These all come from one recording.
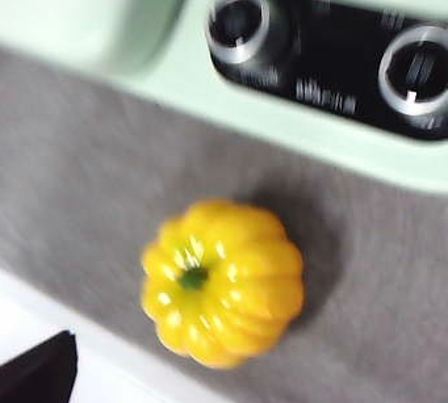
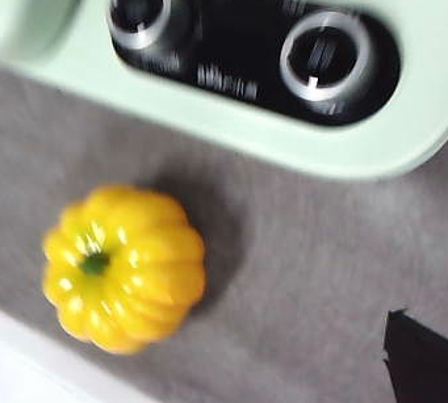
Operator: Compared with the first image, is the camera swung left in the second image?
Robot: no
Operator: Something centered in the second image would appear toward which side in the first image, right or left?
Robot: right
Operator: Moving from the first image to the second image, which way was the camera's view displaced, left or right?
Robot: right
